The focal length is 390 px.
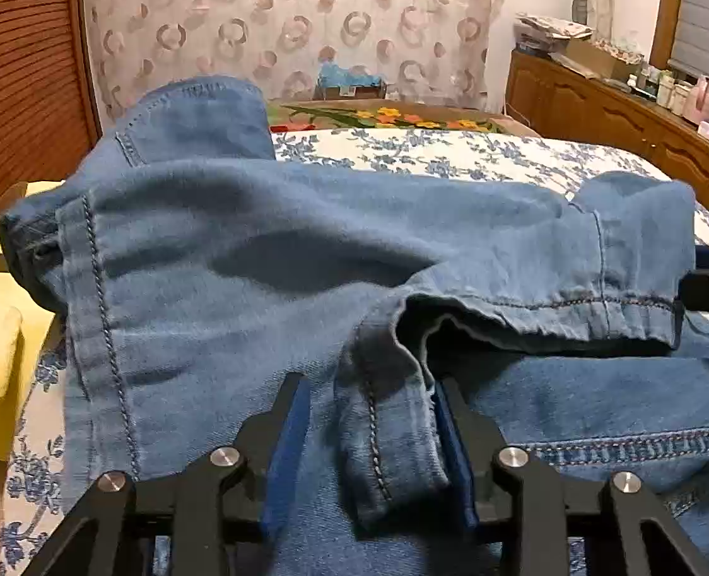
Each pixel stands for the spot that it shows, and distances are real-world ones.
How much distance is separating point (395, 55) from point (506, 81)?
0.712m

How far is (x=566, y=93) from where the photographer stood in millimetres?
1571

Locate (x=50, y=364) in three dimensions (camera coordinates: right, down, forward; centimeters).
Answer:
(-16.4, 4.0, 16.2)

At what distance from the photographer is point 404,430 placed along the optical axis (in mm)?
95

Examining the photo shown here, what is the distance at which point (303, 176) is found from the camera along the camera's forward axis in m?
0.162

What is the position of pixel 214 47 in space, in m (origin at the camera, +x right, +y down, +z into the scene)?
(-0.707, -1.193, 1.597)

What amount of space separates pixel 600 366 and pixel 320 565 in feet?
0.368

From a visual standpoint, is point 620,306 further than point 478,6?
No

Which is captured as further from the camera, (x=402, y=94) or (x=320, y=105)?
(x=402, y=94)

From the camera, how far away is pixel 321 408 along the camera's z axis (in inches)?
4.73

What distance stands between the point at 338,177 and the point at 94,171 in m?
0.188

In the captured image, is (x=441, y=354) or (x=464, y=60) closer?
(x=441, y=354)

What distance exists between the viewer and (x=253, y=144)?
283 millimetres

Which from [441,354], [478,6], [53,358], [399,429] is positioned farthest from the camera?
[478,6]

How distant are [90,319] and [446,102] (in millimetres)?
2238

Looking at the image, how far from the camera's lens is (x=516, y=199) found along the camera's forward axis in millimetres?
194

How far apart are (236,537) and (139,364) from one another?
0.087 m

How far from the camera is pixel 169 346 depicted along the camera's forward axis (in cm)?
13.2

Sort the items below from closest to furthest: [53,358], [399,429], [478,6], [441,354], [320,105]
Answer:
1. [399,429]
2. [441,354]
3. [53,358]
4. [320,105]
5. [478,6]

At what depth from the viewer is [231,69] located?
1694 millimetres

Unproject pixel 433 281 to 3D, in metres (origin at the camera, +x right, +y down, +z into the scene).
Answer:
(0.025, -0.002, 0.124)

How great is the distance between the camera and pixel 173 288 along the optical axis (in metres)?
0.141

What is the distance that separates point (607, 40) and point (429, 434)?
2389 mm
